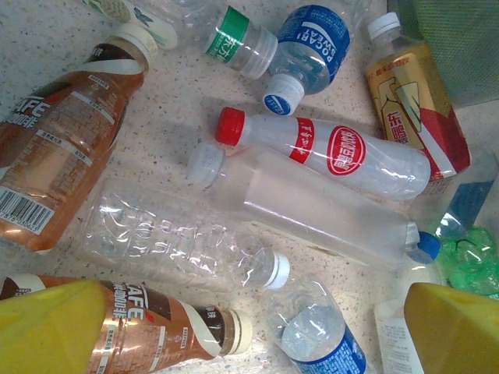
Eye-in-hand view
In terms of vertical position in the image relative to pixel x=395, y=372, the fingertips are further up.
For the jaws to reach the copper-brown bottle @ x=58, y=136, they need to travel 10.5 cm left, 2.3 cm up and 8.6 cm forward.
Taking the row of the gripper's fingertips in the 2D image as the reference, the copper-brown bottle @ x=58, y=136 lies above it.
